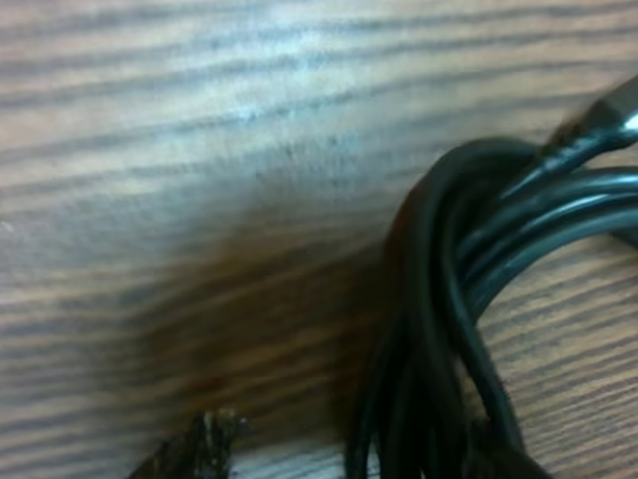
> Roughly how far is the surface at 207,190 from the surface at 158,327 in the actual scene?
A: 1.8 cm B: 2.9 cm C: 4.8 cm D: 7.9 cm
B
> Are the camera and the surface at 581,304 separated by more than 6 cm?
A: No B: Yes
B
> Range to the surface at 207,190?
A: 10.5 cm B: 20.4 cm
A
